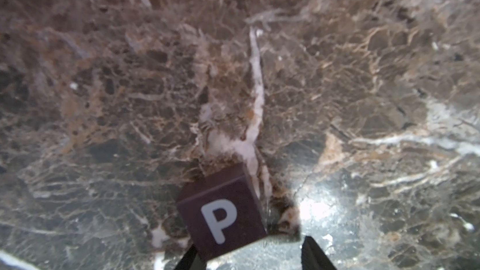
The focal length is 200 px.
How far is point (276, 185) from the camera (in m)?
0.093
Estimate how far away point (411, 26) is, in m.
0.082
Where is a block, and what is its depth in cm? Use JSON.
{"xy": [218, 206], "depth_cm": 7.7}
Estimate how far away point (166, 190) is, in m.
0.089
